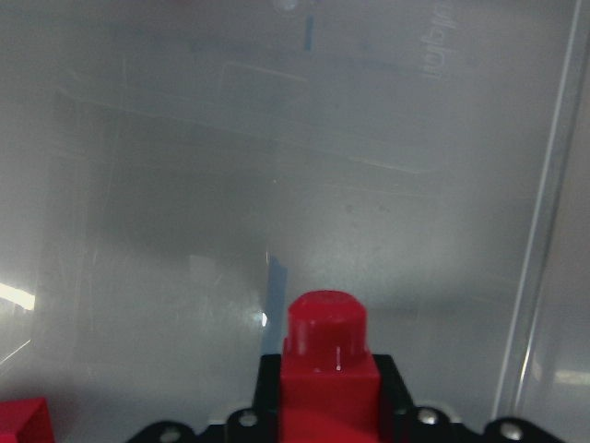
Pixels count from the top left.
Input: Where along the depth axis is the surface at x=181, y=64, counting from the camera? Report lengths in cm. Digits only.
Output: 20.8
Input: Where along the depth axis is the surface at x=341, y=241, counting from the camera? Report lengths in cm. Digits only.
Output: 22.8
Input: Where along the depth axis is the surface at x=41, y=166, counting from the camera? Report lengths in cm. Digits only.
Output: 20.6
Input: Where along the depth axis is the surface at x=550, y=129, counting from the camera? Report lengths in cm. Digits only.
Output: 23.6
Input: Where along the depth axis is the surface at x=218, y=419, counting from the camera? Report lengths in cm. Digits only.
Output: 23.0
